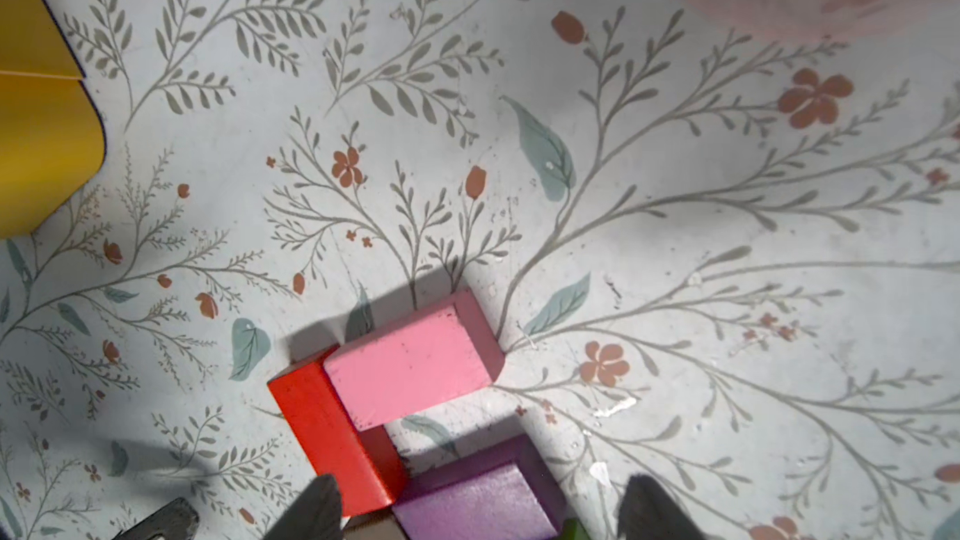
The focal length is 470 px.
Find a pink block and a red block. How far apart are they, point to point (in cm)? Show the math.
Pink block: at (427, 359), depth ≈ 15.8 cm
Red block: at (353, 455), depth ≈ 18.1 cm
Gap across the image ≈ 5.1 cm
Depth gap = 18.1 − 15.8 = 2.3 cm
Total distance = √(gap across the image² + depth gap²) = √(5.1² + 2.3²) = 5.6 cm
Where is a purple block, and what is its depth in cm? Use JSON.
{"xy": [488, 504], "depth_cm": 16.7}
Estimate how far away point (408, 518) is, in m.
0.181
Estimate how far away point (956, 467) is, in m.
0.129
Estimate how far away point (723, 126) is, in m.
0.128
